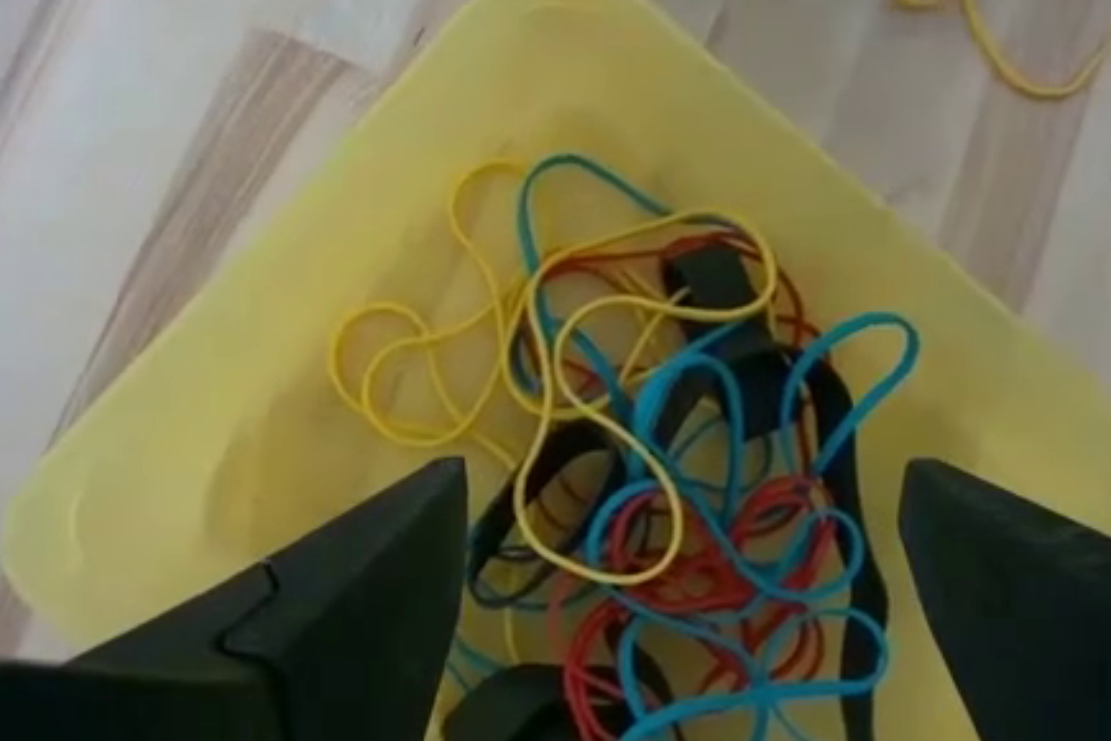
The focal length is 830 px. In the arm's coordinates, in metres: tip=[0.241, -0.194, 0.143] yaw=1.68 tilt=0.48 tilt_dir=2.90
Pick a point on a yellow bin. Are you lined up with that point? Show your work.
Yellow bin: pixel (254, 430)
Spot straight below the gripper: (573, 467)
Error right in the image ≈ -0.091 m
Error up in the image ≈ 0.011 m
Image right, in the arm's axes = (cos(yaw), sin(yaw)) = (cos(1.68), sin(1.68)) = (-0.109, 0.994)
Image up, in the arm's axes = (-sin(yaw), cos(yaw)) = (-0.994, -0.109)
Move = error right × image right + error up × image up = -0.091 × (-0.109, 0.994) + 0.011 × (-0.994, -0.109) = (-0.001, -0.092) m
Goal = tip + move = (0.241, -0.194) + (-0.001, -0.092) = (0.240, -0.286) m
Length of the move = √((-0.001)² + (-0.092)²) = 0.092 m
Lined up (within 0.02 m)? 0.092 ≥ 0.02, so no
